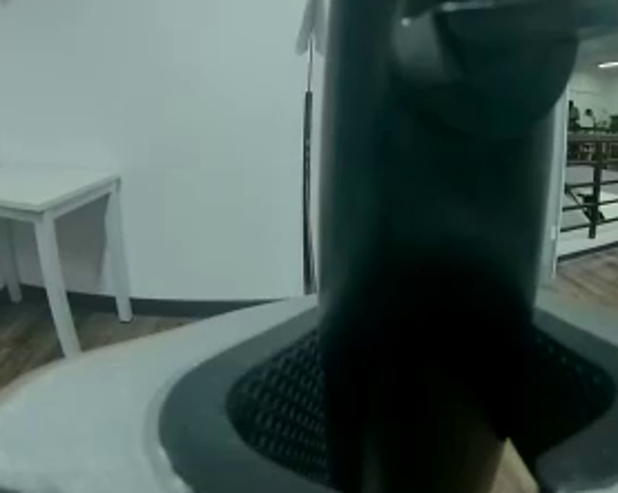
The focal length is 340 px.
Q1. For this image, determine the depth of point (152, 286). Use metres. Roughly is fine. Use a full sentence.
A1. Relative to the camera, point (152, 286) sits at a depth of 1.89 metres.

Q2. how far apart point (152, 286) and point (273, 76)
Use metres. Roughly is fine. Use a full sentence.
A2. Taking depth into account, point (152, 286) and point (273, 76) are 1.25 metres apart.

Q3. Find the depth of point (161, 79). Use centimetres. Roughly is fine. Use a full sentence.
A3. From the lens, point (161, 79) is about 151 centimetres away.

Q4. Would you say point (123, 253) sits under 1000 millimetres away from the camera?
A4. No

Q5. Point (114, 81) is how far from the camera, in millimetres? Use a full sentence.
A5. The distance between the lens and point (114, 81) is 1510 millimetres.

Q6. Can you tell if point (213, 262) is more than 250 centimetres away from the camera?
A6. No

